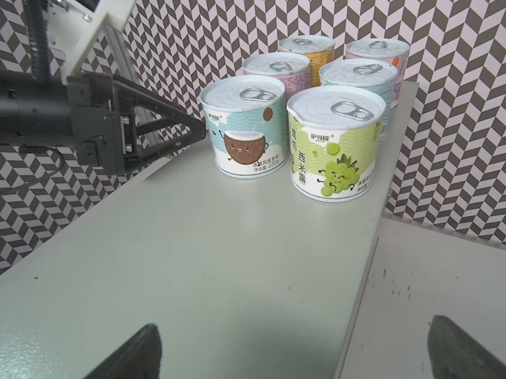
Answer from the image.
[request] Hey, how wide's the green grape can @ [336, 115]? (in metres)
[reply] 0.07
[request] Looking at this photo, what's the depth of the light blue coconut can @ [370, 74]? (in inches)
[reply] 9
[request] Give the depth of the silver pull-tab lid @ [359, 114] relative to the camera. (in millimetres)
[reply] 183
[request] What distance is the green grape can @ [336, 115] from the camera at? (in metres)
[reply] 0.18
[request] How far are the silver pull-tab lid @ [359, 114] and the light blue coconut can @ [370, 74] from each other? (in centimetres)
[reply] 8
